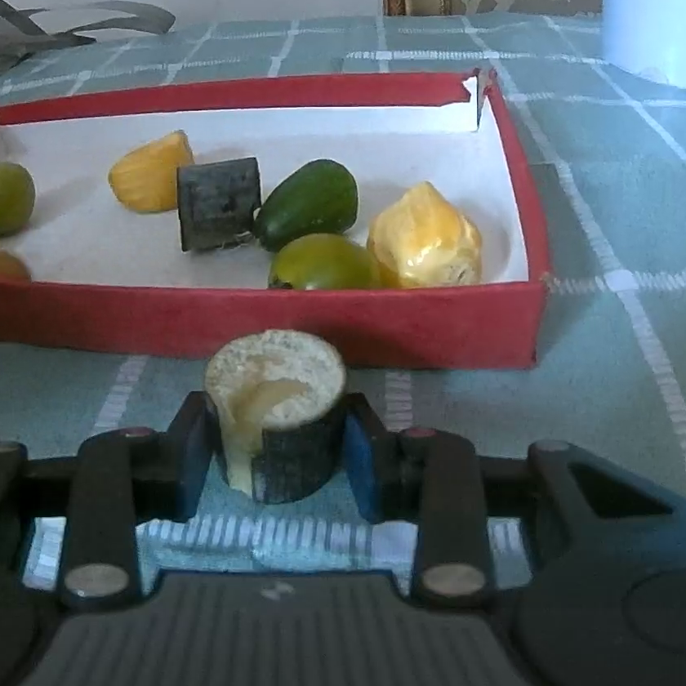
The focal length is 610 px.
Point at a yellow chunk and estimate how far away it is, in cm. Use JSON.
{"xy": [422, 242], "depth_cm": 19.8}
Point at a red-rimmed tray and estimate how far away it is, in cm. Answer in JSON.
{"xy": [118, 257], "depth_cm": 26.1}
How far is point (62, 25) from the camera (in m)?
0.68
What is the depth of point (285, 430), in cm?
12.0
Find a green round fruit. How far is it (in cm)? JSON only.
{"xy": [0, 198], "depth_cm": 27.5}
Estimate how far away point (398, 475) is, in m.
0.09
